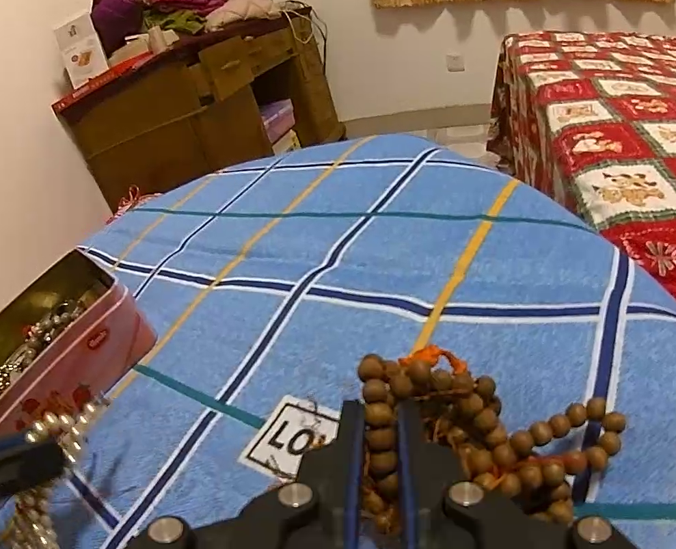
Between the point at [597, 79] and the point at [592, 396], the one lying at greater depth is the point at [597, 79].
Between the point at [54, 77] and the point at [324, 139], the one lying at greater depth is the point at [324, 139].
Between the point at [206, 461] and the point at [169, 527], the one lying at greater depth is the point at [206, 461].
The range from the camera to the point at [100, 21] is 107.0 cm.
